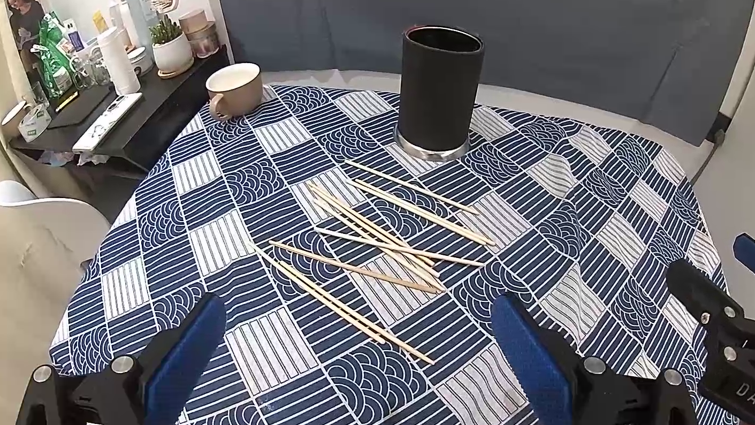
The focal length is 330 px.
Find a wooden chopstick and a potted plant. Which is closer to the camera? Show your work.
Wooden chopstick: at (472, 210), depth ≈ 39.3 cm
Potted plant: at (172, 51), depth ≈ 51.8 cm
Comparison: 39.3 < 51.8
Closer to the camera: wooden chopstick
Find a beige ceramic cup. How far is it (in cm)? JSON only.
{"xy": [234, 87], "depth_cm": 49.5}
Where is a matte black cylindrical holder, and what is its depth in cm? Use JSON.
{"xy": [442, 60], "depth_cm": 35.6}
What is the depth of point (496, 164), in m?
0.451
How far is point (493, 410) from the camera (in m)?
0.241
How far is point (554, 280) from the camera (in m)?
0.324
